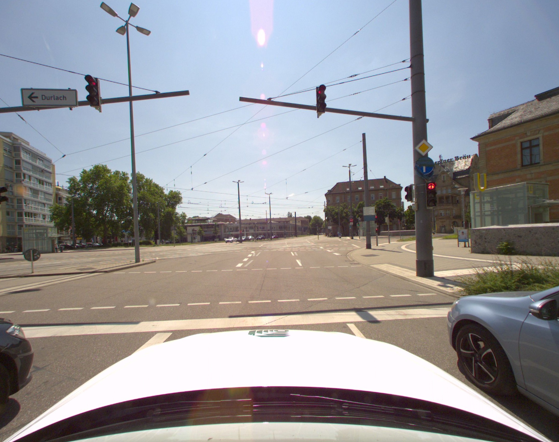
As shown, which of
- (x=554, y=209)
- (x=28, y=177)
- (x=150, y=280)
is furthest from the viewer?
(x=28, y=177)

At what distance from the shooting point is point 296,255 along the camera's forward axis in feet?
60.8

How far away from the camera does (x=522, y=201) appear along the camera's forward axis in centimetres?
1853

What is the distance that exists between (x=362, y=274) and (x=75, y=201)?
66.7 meters

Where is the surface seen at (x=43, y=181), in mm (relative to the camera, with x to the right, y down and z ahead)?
(-56902, -9334, 57093)

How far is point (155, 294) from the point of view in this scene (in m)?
6.51

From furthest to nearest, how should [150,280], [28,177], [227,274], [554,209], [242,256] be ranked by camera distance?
[28,177], [554,209], [242,256], [227,274], [150,280]

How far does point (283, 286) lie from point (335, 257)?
10.4 m

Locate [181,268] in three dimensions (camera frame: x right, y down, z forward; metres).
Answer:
(-5.05, 2.40, 12.34)

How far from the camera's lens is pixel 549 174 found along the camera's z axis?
2413 cm

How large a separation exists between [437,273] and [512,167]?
83.5 feet

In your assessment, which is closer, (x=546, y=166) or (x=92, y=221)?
(x=546, y=166)

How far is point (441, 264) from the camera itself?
1105 centimetres

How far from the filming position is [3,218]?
4544cm

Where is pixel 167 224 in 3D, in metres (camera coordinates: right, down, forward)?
(-33.09, 1.03, 71.04)

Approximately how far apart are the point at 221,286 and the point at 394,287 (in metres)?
5.09

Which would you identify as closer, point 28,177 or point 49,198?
point 28,177

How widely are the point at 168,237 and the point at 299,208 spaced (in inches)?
2104

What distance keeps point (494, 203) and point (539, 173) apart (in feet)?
30.9

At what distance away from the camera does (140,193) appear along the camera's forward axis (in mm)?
61832

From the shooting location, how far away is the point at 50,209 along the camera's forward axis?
5183cm

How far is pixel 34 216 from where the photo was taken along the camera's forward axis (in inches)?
2088

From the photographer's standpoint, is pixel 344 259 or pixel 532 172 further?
pixel 532 172
